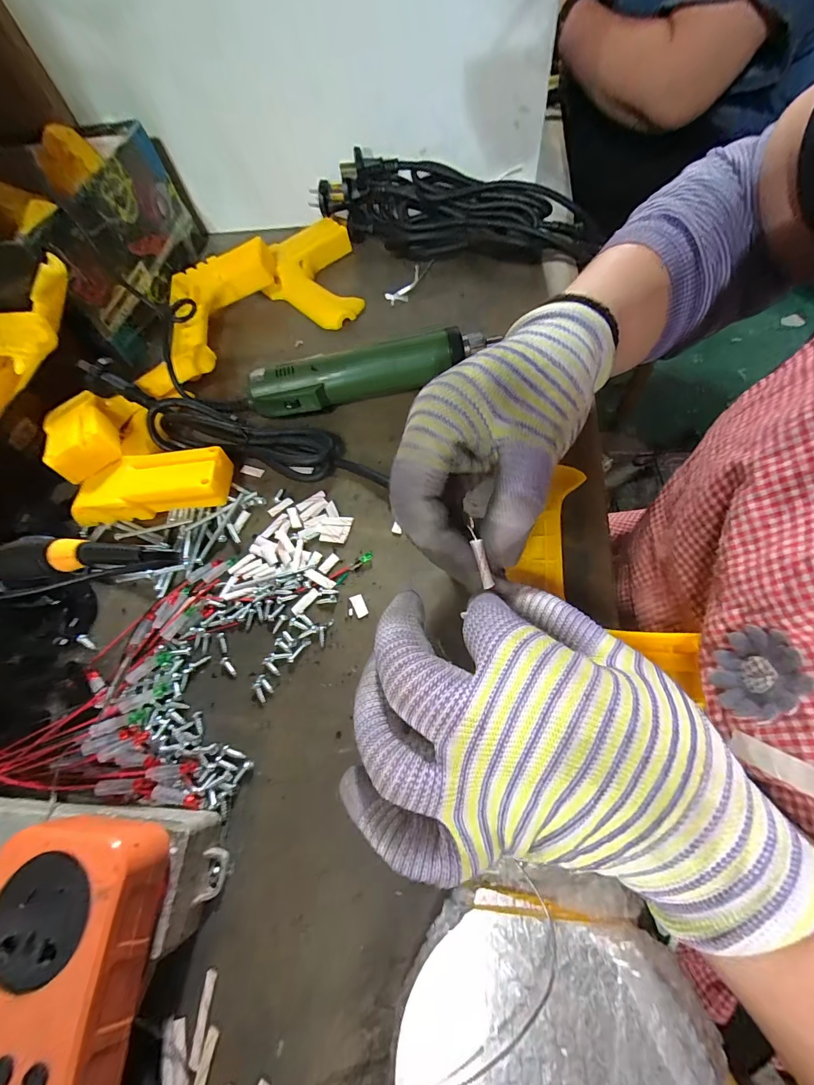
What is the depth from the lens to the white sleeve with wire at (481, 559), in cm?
18.7
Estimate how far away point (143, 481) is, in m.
0.302
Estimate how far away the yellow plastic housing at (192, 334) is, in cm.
40.6
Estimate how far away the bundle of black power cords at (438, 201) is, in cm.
44.2
